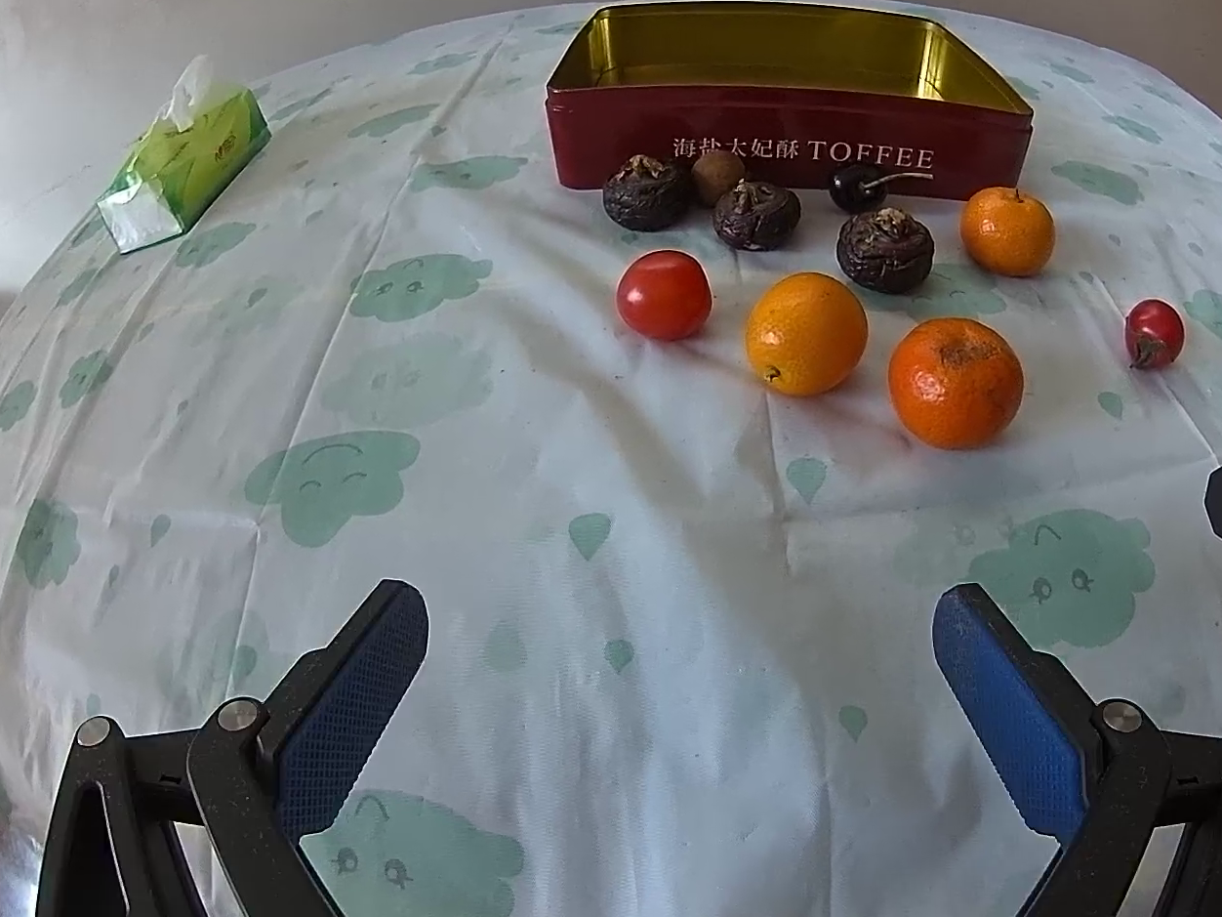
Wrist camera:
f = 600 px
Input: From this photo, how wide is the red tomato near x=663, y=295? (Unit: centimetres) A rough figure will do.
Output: about 3 cm
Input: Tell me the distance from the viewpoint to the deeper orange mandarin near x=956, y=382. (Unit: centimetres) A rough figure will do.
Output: about 16 cm
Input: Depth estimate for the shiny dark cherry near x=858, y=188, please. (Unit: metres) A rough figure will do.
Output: about 0.24 m
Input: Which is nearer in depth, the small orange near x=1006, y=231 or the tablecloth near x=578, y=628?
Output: the tablecloth
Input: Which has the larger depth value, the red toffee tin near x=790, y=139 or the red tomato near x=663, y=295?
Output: the red toffee tin
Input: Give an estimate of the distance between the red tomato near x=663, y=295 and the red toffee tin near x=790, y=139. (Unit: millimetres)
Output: about 112 mm
